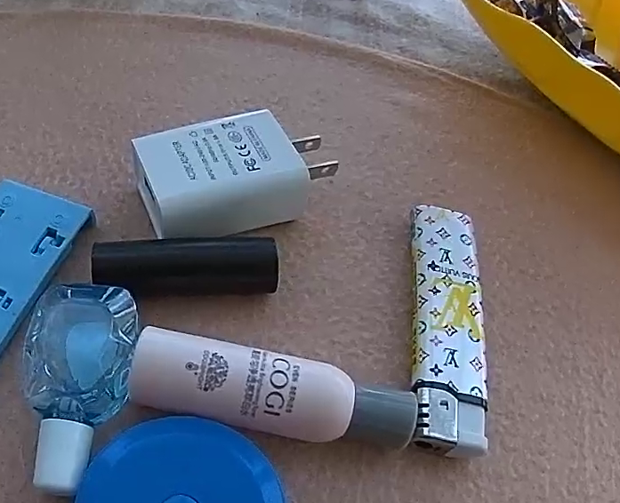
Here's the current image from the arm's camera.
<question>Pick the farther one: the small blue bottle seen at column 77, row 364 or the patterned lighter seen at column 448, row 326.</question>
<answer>The patterned lighter.</answer>
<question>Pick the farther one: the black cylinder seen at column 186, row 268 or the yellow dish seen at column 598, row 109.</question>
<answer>The yellow dish.</answer>
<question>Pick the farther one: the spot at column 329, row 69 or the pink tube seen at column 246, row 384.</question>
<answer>The spot at column 329, row 69.</answer>
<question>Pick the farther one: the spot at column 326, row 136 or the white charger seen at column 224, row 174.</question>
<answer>The spot at column 326, row 136.</answer>
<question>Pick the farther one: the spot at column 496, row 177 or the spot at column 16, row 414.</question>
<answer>The spot at column 496, row 177.</answer>
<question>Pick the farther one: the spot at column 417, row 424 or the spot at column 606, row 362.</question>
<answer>The spot at column 606, row 362.</answer>
